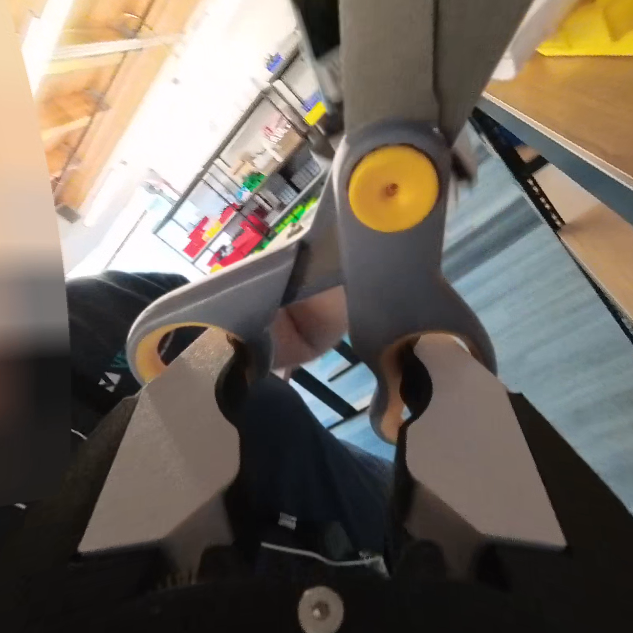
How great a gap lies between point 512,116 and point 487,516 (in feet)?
1.544

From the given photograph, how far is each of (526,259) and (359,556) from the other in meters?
2.181

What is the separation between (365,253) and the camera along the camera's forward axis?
84 millimetres

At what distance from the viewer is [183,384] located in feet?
0.311

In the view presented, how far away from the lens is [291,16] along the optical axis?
14.804ft

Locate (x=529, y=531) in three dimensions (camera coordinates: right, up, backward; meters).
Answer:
(0.034, -0.035, -0.060)

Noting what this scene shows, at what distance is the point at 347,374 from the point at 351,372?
0.046 metres

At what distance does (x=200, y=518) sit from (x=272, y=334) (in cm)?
5.2

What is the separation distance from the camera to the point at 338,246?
8.8cm

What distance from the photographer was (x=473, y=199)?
10.007 feet

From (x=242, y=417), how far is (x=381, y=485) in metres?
0.150

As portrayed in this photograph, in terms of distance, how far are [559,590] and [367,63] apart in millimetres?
83

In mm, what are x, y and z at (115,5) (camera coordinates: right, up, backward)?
(-2172, 3347, -4559)

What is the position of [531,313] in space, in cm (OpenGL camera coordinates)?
(101.9, 0.8, -183.5)

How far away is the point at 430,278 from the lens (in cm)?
8.7

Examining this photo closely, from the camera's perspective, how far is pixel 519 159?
961 millimetres

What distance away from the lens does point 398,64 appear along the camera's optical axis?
0.062 metres

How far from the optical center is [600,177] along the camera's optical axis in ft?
0.889
